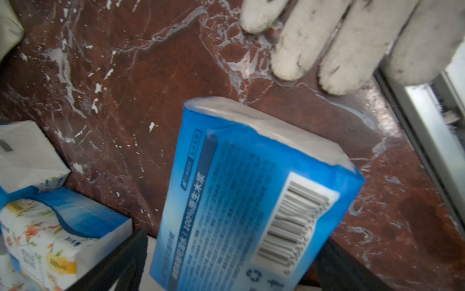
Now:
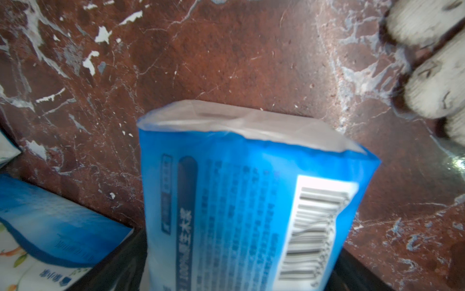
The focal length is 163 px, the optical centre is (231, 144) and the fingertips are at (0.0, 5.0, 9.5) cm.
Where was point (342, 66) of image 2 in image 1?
[226, 61]
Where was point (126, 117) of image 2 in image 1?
[116, 135]
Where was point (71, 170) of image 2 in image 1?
[95, 179]
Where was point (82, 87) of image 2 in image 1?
[93, 122]
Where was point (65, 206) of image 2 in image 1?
[91, 204]
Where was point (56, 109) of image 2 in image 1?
[84, 139]
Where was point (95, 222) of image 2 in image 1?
[106, 213]
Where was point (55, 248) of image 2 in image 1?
[78, 226]
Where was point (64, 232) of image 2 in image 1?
[85, 218]
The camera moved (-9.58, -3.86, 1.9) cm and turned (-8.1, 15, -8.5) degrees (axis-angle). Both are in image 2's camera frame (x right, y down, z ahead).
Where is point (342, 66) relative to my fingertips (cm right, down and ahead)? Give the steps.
In image 1: (226, 61)
Lens distortion: small
Without the rotation = (226, 61) rotated by (8.1, -15, 8.5) degrees = (196, 23)
Parallax in x = 196 − 342 = -146 px
Pixels from centre = 196 − 231 = -35 px
Depth = (focal length × move right − pixels from centre × move ahead) ÷ parallax = (163 × (-9.58) − (-35) × 1.9) ÷ (-146) = (-1561.54 − (-66.5)) ÷ (-146) = -1495.04 ÷ (-146) = 10.2 cm
Right of the camera ≈ 7.0 cm
Down from the camera ≈ -4.6 cm
From the fingertips = (right, down, depth) − fingertips = (7.0, -4.6, 10.2) − (0.0, 5.0, 9.5) = (7.0, -9.6, 0.7) cm
If I closed now, would that point be between the fingertips? no
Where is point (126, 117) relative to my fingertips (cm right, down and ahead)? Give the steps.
In image 1: (116, 135)
Lens distortion: small
Without the rotation = (116, 135) rotated by (8.1, -15, 8.5) degrees = (36, 79)
Parallax in x = 36 − 126 = -90 px
Pixels from centre = 36 − 231 = -195 px
Depth = (focal length × move right − pixels from centre × move ahead) ÷ parallax = (163 × (-9.58) − (-195) × 1.9) ÷ (-90) = (-1561.54 − (-370.5)) ÷ (-90) = -1191.04 ÷ (-90) = 13.2 cm
Right of the camera = (x − centre x) × depth ÷ focal length = (126 − 231) × 13.2 ÷ 163 = -8.5 cm
Down from the camera = (y − centre y) × depth ÷ focal length = (117 − 144) × 13.2 ÷ 163 = -2.2 cm
From the fingertips = (right, down, depth) − fingertips = (-8.5, -2.2, 13.2) − (0.0, 5.0, 9.5) = (-8.5, -7.2, 3.7) cm
If I closed now, would that point be between the fingertips? no
